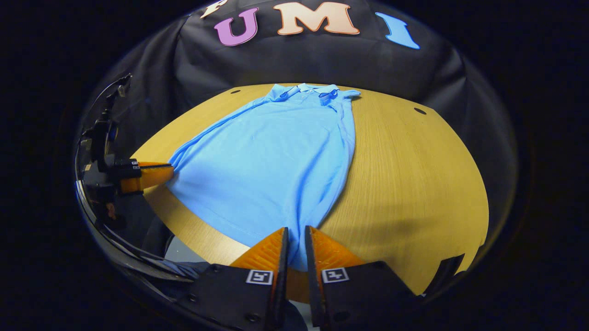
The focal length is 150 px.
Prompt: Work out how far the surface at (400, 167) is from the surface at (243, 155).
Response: 25.2 centimetres

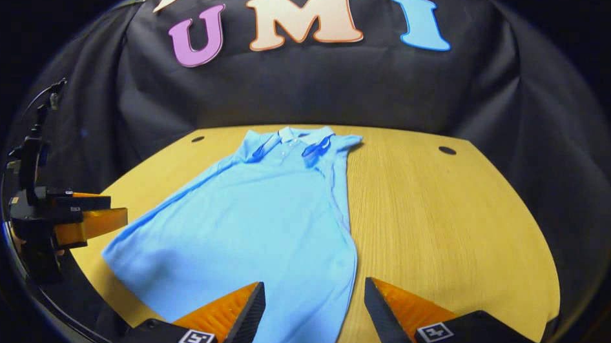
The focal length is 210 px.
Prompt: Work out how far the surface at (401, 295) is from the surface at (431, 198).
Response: 24.4 centimetres

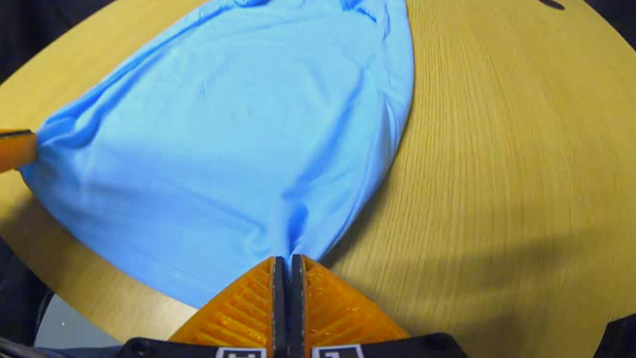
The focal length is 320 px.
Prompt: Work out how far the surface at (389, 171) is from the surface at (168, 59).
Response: 27.4 centimetres

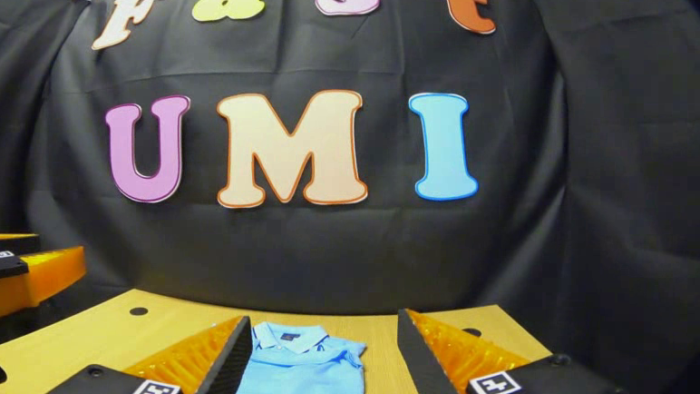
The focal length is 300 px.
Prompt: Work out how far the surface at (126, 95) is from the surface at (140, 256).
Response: 50.7 centimetres

